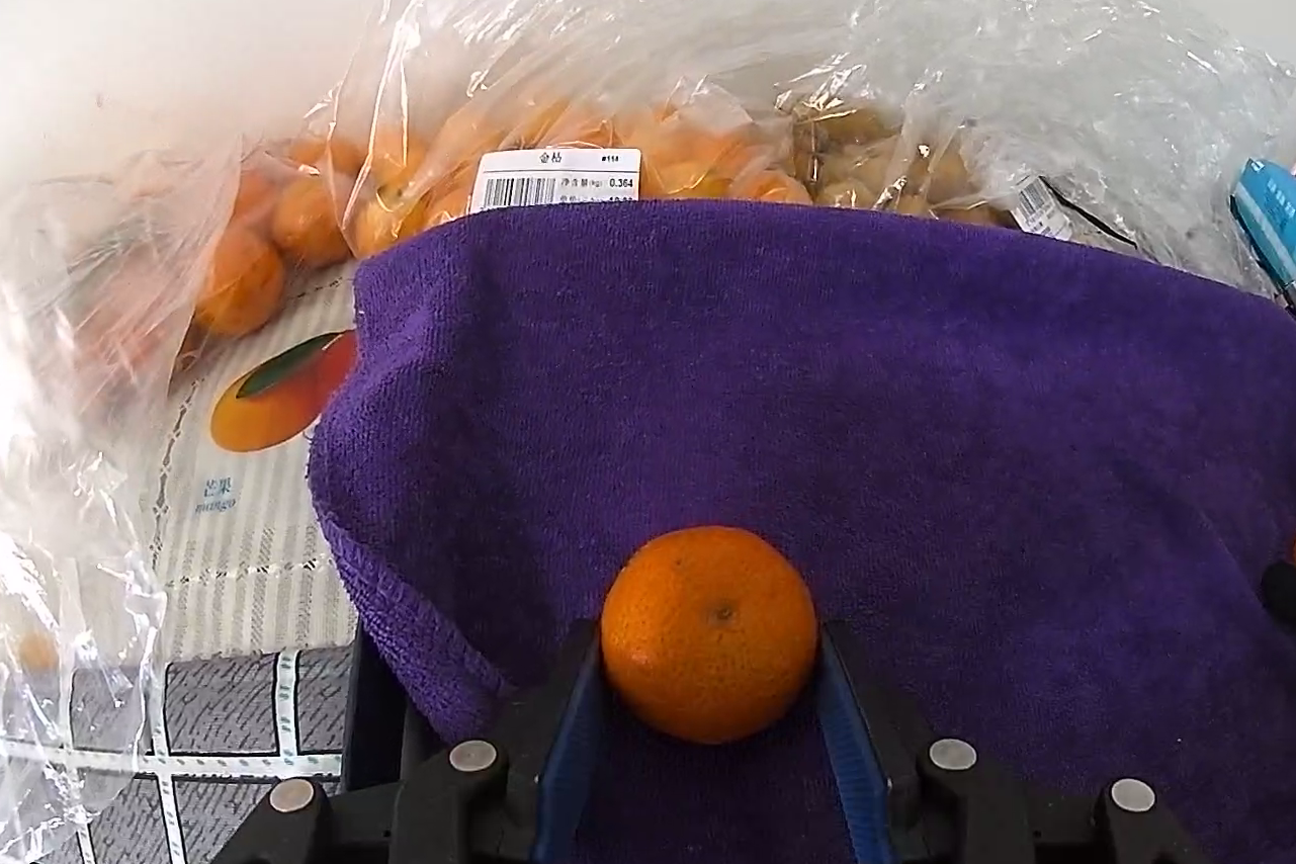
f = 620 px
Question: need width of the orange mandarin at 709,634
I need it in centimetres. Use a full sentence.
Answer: Edge to edge, the orange mandarin at 709,634 spans 3.9 cm.

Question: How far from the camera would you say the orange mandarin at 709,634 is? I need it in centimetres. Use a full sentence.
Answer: The orange mandarin at 709,634 is at a depth of 10.1 cm.

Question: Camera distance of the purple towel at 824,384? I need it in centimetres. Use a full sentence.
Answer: The distance between the camera and the purple towel at 824,384 comes out to 17.1 cm.

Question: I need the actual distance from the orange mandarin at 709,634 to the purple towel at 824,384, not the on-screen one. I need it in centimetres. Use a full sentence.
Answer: The distance of the orange mandarin at 709,634 from the purple towel at 824,384 is about 9.2 cm.

